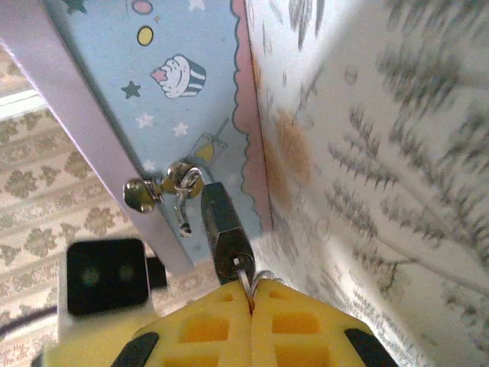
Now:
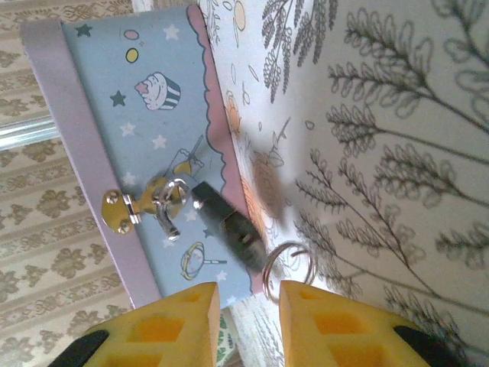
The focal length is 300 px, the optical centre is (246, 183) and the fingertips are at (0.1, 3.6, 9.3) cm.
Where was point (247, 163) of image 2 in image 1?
[271, 125]
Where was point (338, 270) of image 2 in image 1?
[379, 253]
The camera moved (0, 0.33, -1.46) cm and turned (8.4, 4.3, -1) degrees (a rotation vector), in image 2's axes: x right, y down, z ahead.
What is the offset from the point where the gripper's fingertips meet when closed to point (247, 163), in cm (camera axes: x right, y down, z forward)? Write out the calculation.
Same point in image 1: (271, 125)
Lens distortion: small
With the camera's turn undone = (271, 125) rotated by (-8.4, -4.3, 1) degrees = (249, 170)
Disparity in y = 170 - 163 = 7 px, too small to triangulate
Depth ≈ 14.2 cm
Right of the camera = (x - centre x) × depth / focal length = (247 - 246) × 14.2 / 300 = 0.0 cm
Down from the camera = (y - centre y) × depth / focal length = (163 - 183) × 14.2 / 300 = -0.9 cm
Offset = (right, down, depth) - fingertips = (0.0, -0.9, 14.2) - (0.1, 3.6, 9.3) = (-0.1, -4.5, 4.9) cm
Would the fingertips close on that exact spot? no
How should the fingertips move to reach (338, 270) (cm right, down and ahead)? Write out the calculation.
Same point in image 1: (379, 253)
Lens distortion: small
With the camera's turn undone = (379, 253) rotated by (-8.4, -4.3, 1) degrees = (357, 301)
Disparity in y = 301 - 270 = 31 px
Pixels from centre = 301 - 183 = 118 px
Depth = (focal length × move down - pixels from centre × move ahead) / disparity = (300 × 0.33 - 118 × (-1.46)) / 31 = (99 - (-172.28)) / 31 = 271.28 / 31 = 8.8 cm
Right of the camera = (x - centre x) × depth / focal length = (338 - 246) × 8.8 / 300 = 2.7 cm
Down from the camera = (y - centre y) × depth / focal length = (270 - 183) × 8.8 / 300 = 2.6 cm
Offset = (right, down, depth) - fingertips = (2.7, 2.6, 8.8) - (0.1, 3.6, 9.3) = (2.6, -1.0, -0.5) cm
Would the fingertips close on that exact spot? maybe
